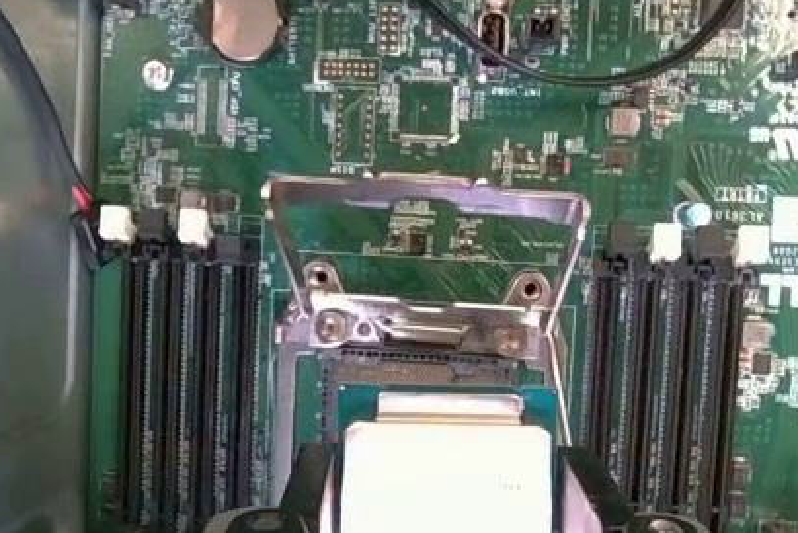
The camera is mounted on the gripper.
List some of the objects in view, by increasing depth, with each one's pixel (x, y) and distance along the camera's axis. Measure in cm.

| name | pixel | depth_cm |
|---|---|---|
| black memory slot | [717, 293] | 19.6 |
| black memory slot | [607, 286] | 19.8 |
| black memory slot | [679, 315] | 19.9 |
| black memory slot | [644, 287] | 19.9 |
| black memory slot | [689, 358] | 19.9 |
| metal CPU socket bracket | [320, 317] | 20.2 |
| black memory slot | [135, 274] | 20.9 |
| black memory slot | [240, 375] | 20.9 |
| black memory slot | [159, 385] | 21.0 |

